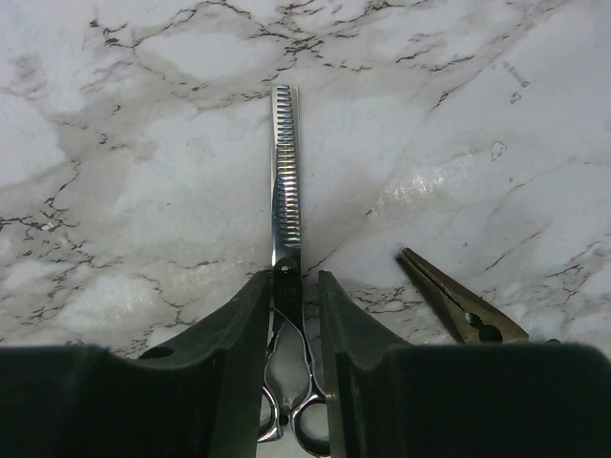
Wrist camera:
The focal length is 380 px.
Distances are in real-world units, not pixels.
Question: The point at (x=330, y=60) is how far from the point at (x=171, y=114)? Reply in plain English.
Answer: The estimated distance from the point at (x=330, y=60) to the point at (x=171, y=114) is 6.8 cm.

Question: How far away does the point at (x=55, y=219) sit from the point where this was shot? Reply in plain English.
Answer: In camera coordinates, the point at (x=55, y=219) has a depth of 15.7 cm.

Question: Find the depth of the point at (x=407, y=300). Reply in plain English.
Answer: From the lens, the point at (x=407, y=300) is about 15.2 cm away.

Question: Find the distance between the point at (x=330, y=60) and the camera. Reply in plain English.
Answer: The point at (x=330, y=60) appears at a camera distance of 14.8 cm.

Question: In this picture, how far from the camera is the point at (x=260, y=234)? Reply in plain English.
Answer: Looking through the camera, the point at (x=260, y=234) is about 15.3 cm away.

